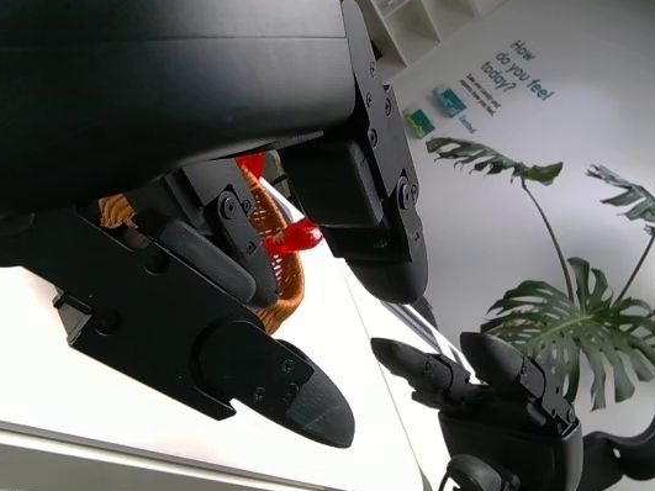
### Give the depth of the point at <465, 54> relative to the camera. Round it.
The camera is 143 in from the point at <465, 54>.

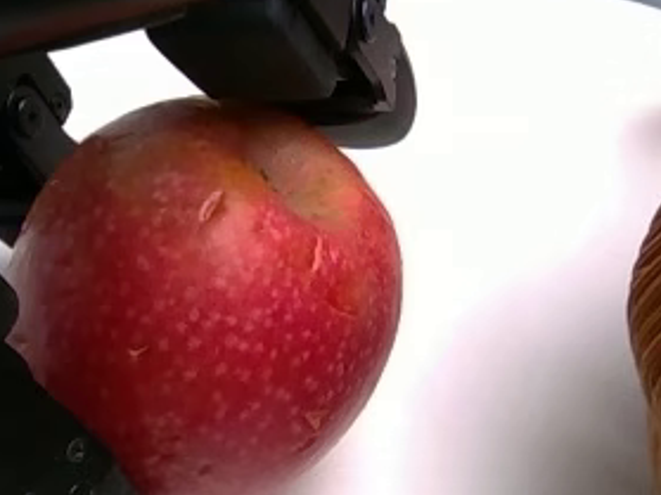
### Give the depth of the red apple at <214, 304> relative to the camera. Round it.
The camera is 5 in from the red apple at <214, 304>.

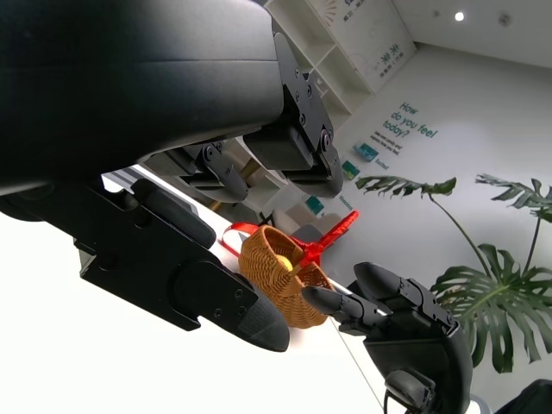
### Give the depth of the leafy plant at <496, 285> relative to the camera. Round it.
The camera is 57 in from the leafy plant at <496, 285>.

